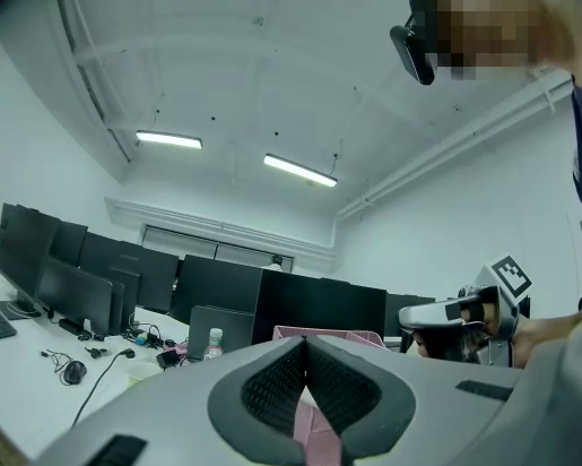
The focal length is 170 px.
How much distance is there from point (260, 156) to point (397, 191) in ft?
8.29

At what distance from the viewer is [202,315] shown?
0.57m

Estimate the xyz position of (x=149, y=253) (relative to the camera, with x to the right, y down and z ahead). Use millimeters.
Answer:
(-763, 92, 775)

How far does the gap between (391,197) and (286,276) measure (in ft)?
9.92

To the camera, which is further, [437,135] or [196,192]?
[196,192]

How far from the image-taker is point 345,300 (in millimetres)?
564

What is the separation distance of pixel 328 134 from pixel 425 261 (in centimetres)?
234.8

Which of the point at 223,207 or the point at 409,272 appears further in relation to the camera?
the point at 223,207

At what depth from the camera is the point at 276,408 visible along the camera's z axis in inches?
2.34

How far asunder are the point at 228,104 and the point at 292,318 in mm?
2855

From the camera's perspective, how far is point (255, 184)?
3.62 m

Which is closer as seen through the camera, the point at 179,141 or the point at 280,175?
the point at 179,141

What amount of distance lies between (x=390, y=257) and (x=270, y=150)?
2.73 meters

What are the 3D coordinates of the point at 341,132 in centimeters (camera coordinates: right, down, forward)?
(74.7, -153.8, 237.9)

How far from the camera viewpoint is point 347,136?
241.2cm

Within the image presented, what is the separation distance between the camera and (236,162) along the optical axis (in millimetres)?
3195

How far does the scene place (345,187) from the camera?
3.45 m

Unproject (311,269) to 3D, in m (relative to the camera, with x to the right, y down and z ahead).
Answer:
(0.477, 0.862, 3.910)

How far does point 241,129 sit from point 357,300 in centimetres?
298.6

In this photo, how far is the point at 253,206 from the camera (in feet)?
11.56

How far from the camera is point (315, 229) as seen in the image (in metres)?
3.82
